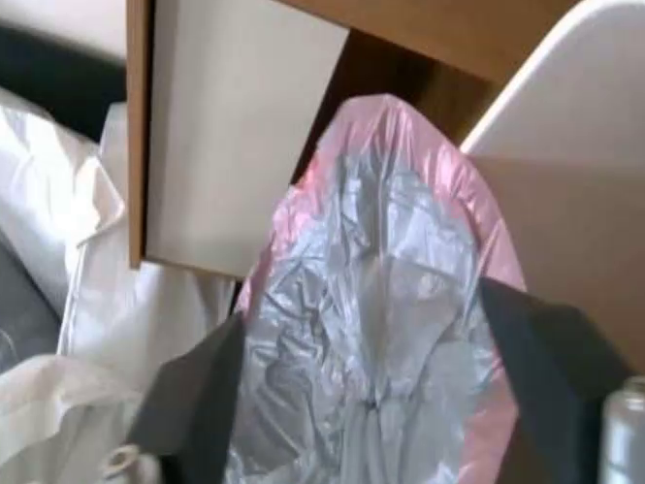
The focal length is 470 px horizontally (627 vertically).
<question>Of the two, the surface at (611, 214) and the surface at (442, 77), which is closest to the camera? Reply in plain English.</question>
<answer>Between the surface at (442, 77) and the surface at (611, 214), the nearer to the camera turns out to be the surface at (611, 214).</answer>
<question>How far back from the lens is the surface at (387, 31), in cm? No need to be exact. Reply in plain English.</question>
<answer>Looking through the camera, the surface at (387, 31) is about 37cm away.</answer>
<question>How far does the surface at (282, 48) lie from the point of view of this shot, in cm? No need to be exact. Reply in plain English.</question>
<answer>Measured from the camera, the surface at (282, 48) is 38cm away.</answer>
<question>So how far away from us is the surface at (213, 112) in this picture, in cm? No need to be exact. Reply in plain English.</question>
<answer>The surface at (213, 112) is at a depth of 43cm.</answer>
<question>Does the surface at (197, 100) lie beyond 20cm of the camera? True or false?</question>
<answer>true</answer>
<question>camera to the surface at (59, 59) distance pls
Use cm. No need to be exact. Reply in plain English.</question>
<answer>The scene depth at the surface at (59, 59) is 80cm.</answer>
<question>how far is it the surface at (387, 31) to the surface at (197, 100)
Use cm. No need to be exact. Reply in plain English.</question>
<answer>Measured in 3D, the distance from the surface at (387, 31) to the surface at (197, 100) is 17cm.</answer>
